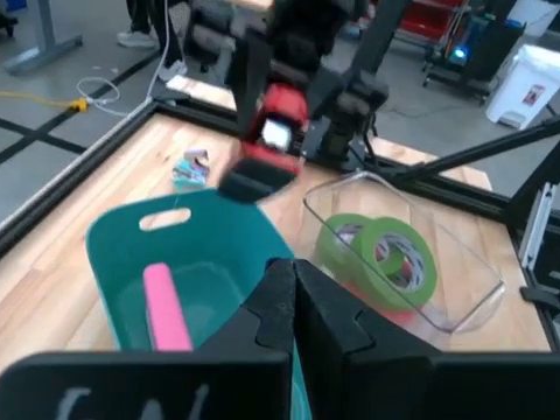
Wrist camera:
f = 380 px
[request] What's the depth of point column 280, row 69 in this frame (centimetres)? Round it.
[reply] 32 centimetres
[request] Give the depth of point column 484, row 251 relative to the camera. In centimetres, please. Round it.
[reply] 67 centimetres
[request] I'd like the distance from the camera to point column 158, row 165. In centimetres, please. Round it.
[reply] 64 centimetres
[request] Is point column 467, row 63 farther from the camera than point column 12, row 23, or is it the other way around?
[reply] point column 467, row 63
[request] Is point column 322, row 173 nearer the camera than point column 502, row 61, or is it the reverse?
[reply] point column 322, row 173
